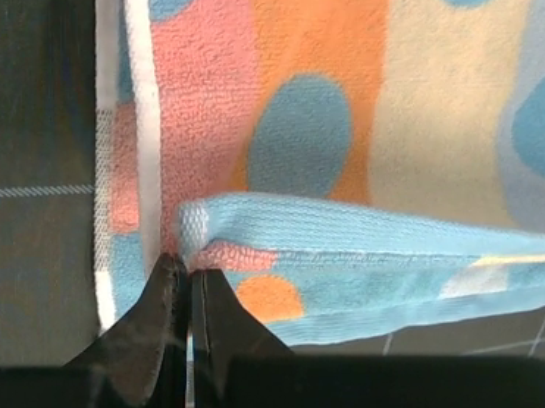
How much is the distance from the surface at [397, 146] to the surface at [103, 188]? Round it.
0.11m.
How much is the distance from the surface at [357, 192] to the surface at [31, 112]? Round it.
0.12m.
How much is the distance from the surface at [56, 251] to the surface at [185, 195]? Round it.
0.05m.
In this picture, how far from the camera is the surface at [185, 195]? Round it.
0.19m.
